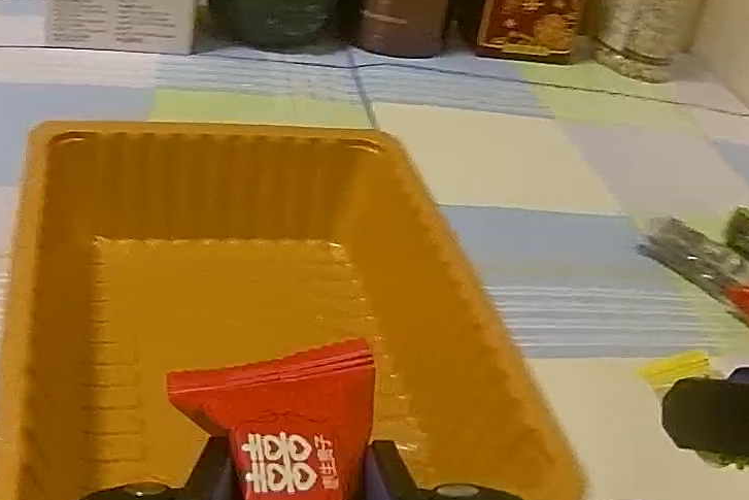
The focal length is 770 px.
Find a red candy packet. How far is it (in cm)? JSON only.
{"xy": [293, 419], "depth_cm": 15.6}
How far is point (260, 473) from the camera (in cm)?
14.4
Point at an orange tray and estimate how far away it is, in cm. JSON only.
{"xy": [167, 246], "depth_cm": 44.5}
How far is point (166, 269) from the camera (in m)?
0.429
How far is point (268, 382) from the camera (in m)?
0.162
